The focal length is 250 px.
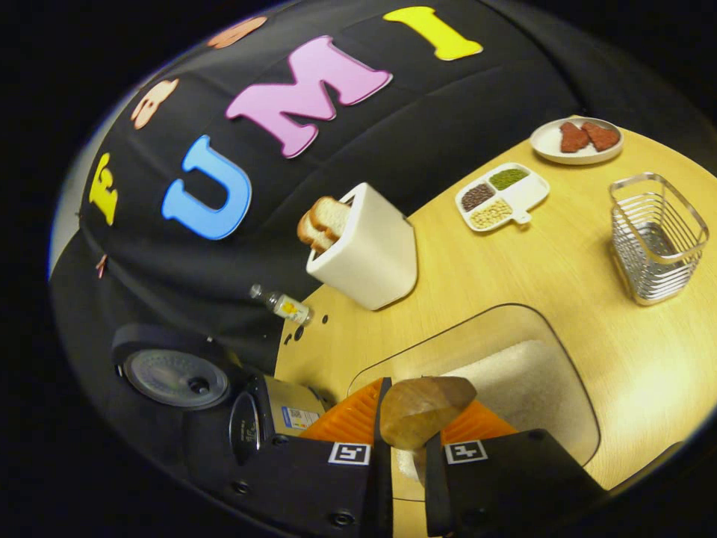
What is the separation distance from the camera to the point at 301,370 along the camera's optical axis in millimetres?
543

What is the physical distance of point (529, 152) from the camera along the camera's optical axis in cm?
36.2

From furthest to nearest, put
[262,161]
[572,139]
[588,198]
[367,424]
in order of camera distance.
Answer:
1. [262,161]
2. [572,139]
3. [588,198]
4. [367,424]

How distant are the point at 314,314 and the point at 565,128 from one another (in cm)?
82.2

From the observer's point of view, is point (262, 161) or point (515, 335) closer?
point (515, 335)

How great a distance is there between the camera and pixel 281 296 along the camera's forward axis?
0.60 m

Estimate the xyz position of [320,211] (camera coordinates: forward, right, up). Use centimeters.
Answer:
(36.8, -6.3, 10.3)

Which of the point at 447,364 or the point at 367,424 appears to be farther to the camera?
the point at 447,364

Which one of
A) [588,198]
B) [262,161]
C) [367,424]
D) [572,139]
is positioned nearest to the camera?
[367,424]

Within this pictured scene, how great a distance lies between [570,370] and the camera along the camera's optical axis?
0.14 metres

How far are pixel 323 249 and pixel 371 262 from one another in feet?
0.28

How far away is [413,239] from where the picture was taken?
0.47 m

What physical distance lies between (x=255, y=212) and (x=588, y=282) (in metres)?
0.72

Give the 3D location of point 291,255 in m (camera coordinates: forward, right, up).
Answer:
(0.710, -0.205, 0.045)

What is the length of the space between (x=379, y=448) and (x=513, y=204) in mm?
395

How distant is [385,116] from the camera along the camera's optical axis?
0.48m

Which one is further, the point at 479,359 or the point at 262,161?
the point at 262,161

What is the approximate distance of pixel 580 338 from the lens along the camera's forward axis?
0.496 ft

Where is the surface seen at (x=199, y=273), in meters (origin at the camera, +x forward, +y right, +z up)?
(0.703, -0.562, -0.011)

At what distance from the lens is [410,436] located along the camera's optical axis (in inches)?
2.76

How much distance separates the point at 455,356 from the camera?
0.26 metres

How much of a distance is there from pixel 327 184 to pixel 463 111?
0.43 metres

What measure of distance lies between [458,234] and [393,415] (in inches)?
15.25
